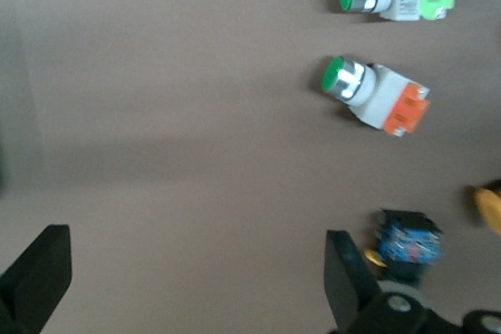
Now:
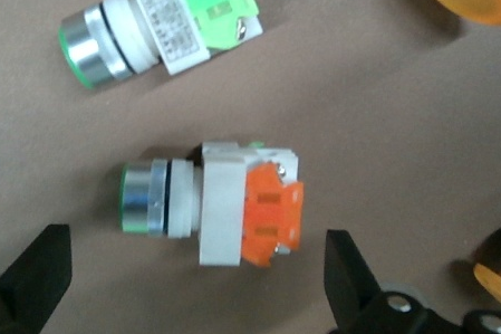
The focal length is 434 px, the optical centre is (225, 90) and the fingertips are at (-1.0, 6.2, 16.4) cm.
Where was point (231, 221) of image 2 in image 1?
[386, 105]
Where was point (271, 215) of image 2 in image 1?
[407, 110]
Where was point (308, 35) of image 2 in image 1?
[458, 28]
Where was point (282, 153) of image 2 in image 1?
[420, 84]
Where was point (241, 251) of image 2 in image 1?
[384, 123]
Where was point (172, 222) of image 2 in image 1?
[356, 95]
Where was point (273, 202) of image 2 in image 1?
[411, 105]
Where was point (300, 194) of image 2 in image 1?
[426, 106]
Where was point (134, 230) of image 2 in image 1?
[330, 92]
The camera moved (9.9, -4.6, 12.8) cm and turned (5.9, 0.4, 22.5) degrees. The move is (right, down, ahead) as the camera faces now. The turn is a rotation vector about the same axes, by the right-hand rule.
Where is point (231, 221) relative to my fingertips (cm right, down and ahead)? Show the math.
Match in image 1: (386, 105)
Lens distortion: small
With the camera's turn undone = (386, 105) rotated by (-5.9, -0.4, -22.5) degrees = (385, 86)
Parallax in x = 385 - 231 = 154 px
Pixels from centre = 385 - 225 = 160 px
Depth = (focal length · move right - pixels from centre · move ahead) / parallax = (434 · 9.9 - 160 · 12.8) / 154 = (4296.6 - 2048) / 154 = 2248.6 / 154 = 14.6 cm
Right of the camera = (x - centre x) · depth / focal length = (231 - 225) · 14.6 / 434 = 0.2 cm
Down from the camera = (y - centre y) · depth / focal length = (221 - 90) · 14.6 / 434 = 4.4 cm
From the fingertips = (right, down, depth) - fingertips = (0.2, 4.4, 14.6) - (-1.0, 6.2, 16.4) = (1.2, -1.8, -1.8) cm
Would the fingertips close on that exact spot? no
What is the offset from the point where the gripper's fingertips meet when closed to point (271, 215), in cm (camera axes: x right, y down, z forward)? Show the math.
Match in image 1: (407, 110)
Lens distortion: small
With the camera's turn undone = (407, 110) rotated by (-5.9, -0.4, -22.5) degrees = (406, 83)
Parallax in x = 406 - 271 = 135 px
Pixels from centre = 406 - 225 = 181 px
Depth = (focal length · move right - pixels from centre · move ahead) / parallax = (434 · 9.9 - 181 · 12.8) / 135 = (4296.6 - 2316.8) / 135 = 1979.8 / 135 = 14.7 cm
Right of the camera = (x - centre x) · depth / focal length = (271 - 225) · 14.7 / 434 = 1.6 cm
Down from the camera = (y - centre y) · depth / focal length = (215 - 90) · 14.7 / 434 = 4.2 cm
From the fingertips = (right, down, depth) - fingertips = (1.6, 4.2, 14.7) - (-1.0, 6.2, 16.4) = (2.6, -2.0, -1.7) cm
Would the fingertips close on that exact spot? no
